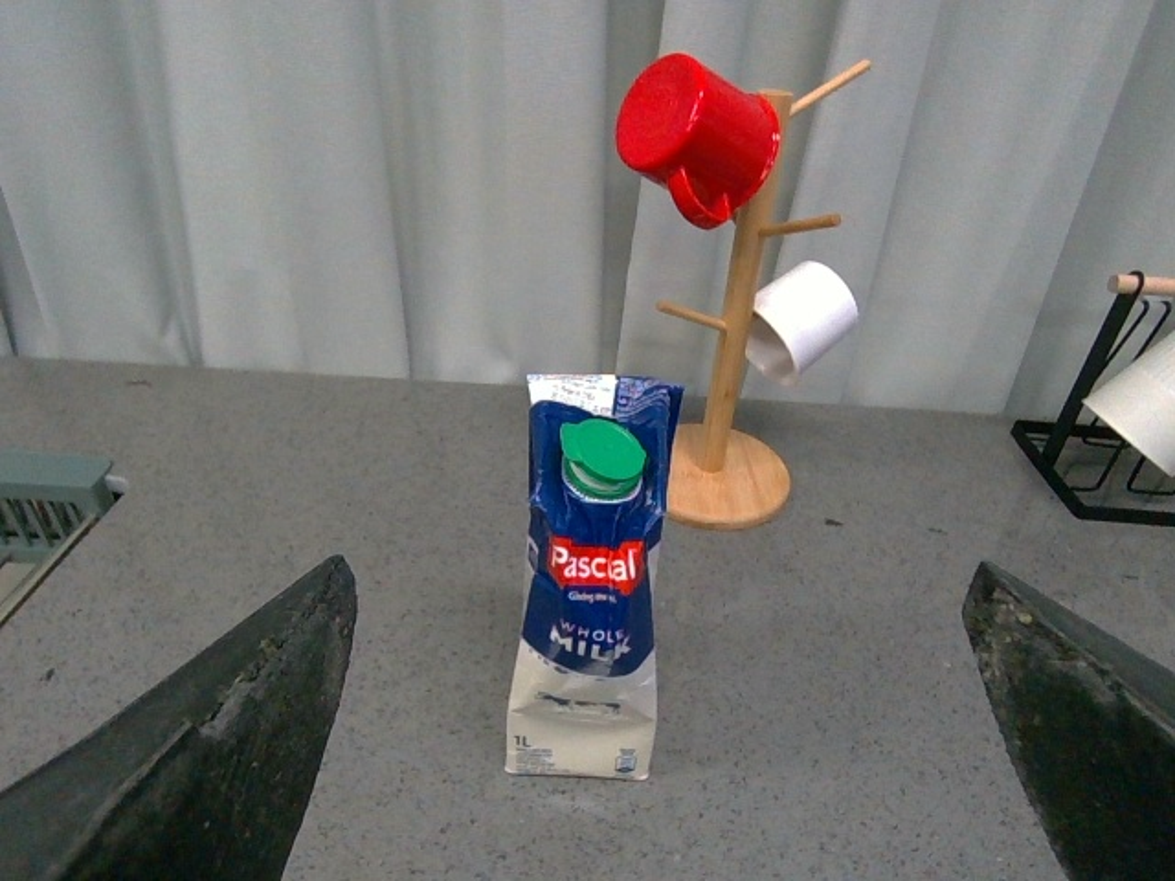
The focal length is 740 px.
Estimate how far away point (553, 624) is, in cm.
29.1
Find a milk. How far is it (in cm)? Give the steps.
Location: (592, 643)
Endpoints: (528, 573), (655, 581)
Apparent size = sqrt((655 - 528)**2 + (581 - 573)**2) = 127 px
Real size ~ 5.0 cm
Distance = focal length * real size / apparent size = 740 * 5.0 / 127 = 29.1 cm
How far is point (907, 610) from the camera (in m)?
0.492
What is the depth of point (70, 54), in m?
0.574
